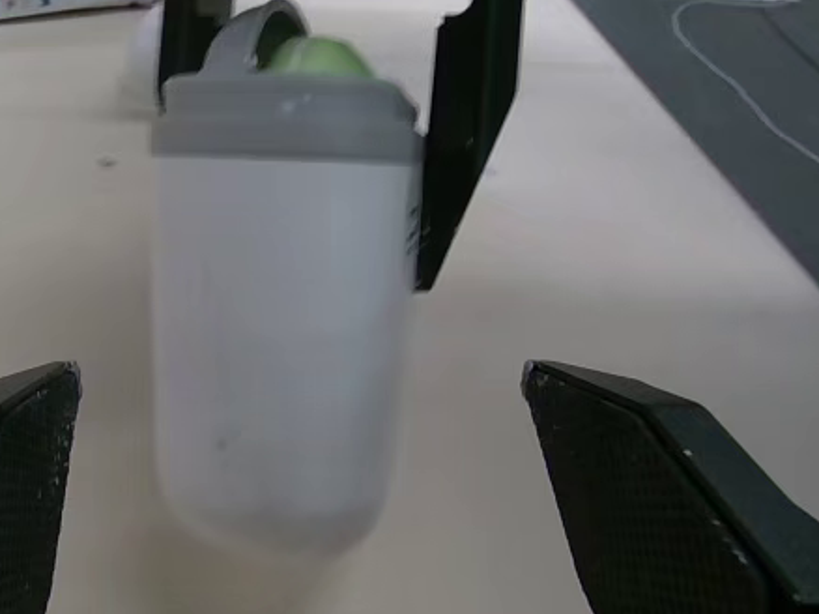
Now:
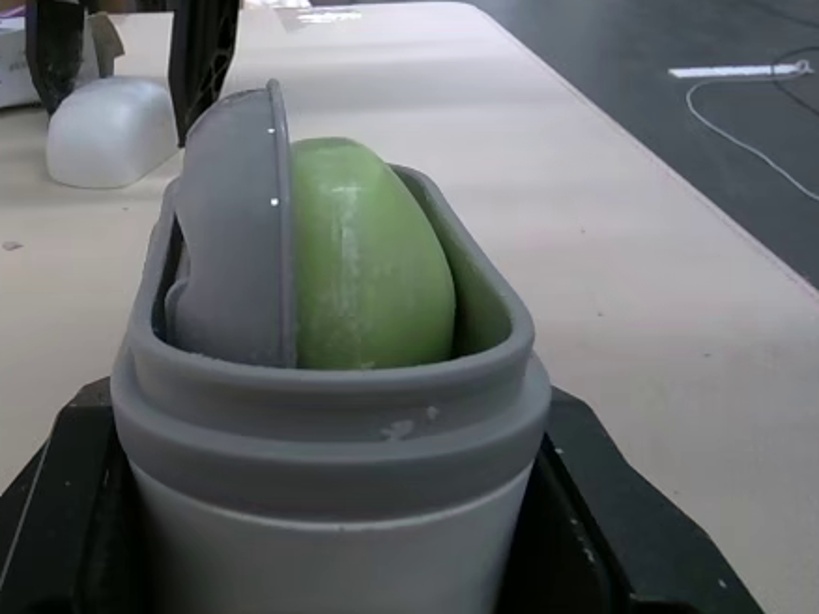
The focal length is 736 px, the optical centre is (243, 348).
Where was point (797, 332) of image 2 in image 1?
[784, 302]
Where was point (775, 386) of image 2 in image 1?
[764, 348]
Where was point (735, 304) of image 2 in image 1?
[737, 273]
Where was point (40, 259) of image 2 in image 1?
[138, 182]
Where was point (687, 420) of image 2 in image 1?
[697, 372]
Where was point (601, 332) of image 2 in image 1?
[630, 290]
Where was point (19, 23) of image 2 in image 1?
out of view
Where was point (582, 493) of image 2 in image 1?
on the gripper
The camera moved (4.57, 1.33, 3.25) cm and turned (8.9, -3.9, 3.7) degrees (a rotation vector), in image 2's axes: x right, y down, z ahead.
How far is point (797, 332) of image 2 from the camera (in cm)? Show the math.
Match in image 1: (784, 302)
Lens distortion: too large to triangulate
Estimated depth ≈ 19.6 cm
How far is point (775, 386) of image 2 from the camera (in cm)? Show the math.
Match in image 1: (764, 348)
Lens distortion: too large to triangulate
Estimated depth ≈ 17.8 cm
